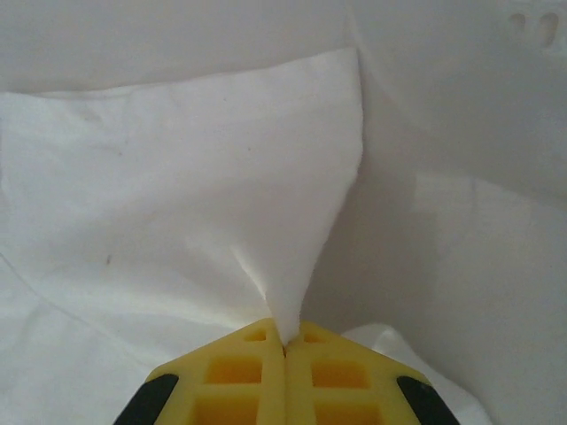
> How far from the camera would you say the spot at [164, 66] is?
About 15.7 centimetres.
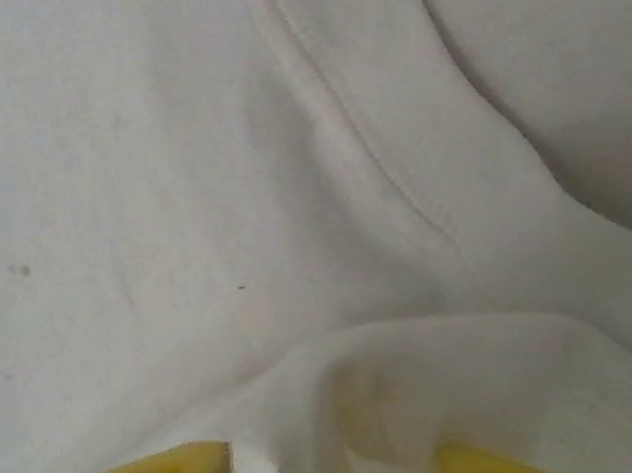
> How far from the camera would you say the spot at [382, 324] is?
About 13.3 centimetres.
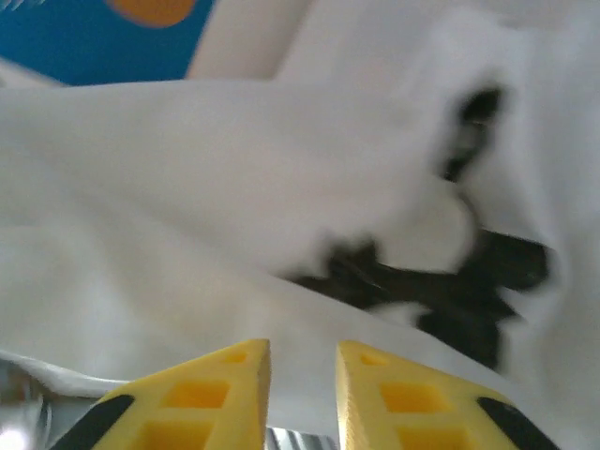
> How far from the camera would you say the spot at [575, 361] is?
About 18.6 centimetres.
